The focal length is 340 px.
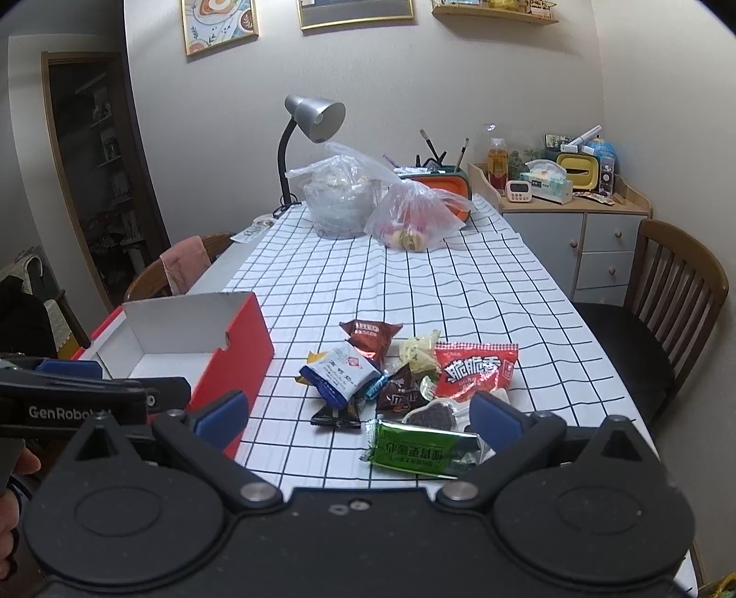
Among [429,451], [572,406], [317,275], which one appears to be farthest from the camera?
[317,275]

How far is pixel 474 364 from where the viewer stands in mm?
365

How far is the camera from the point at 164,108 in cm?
100.5

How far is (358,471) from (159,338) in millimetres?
415

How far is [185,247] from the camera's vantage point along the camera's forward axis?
944mm

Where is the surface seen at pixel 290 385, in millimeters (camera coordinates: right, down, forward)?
(-96, 97, 447)

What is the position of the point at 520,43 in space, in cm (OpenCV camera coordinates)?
(56.3, -95.7, 83.1)

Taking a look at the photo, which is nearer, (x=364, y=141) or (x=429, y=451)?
(x=429, y=451)

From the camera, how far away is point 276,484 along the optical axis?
32.1cm

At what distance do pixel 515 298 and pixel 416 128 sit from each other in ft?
2.610

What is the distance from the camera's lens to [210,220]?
49.71 inches

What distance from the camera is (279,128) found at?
1.066 m

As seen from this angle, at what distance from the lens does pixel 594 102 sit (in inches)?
35.27

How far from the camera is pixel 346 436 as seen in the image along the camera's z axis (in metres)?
0.367

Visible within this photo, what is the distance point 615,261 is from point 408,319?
88.0 centimetres

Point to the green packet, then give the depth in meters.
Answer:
(425, 448), 0.305 meters

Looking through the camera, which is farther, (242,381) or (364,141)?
(364,141)

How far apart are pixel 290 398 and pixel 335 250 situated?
1.518ft
